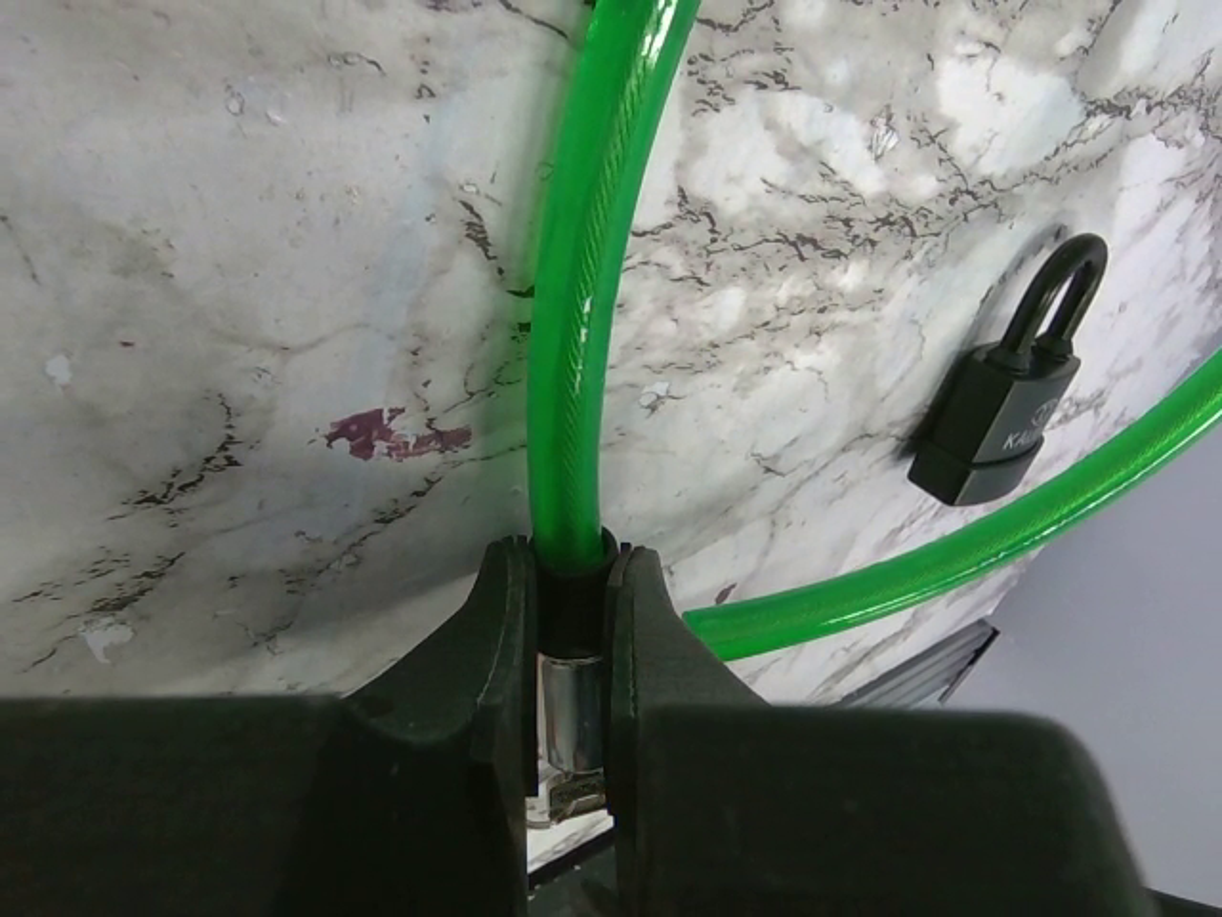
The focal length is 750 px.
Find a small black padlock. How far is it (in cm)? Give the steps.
Pixel: (982, 438)
Endpoints: (949, 503), (1082, 236)
Apparent size = sqrt((1082 - 949)^2 + (503 - 236)^2) = 298 px
Physical size ≈ 9.0 cm
Distance from the camera = focal length * physical size / apparent size = 750 * 9.0 / 298 = 22.7 cm
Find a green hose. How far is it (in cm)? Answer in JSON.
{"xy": [634, 42], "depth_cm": 9.6}
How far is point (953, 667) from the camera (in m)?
0.636
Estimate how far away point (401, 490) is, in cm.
12.6
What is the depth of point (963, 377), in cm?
24.0
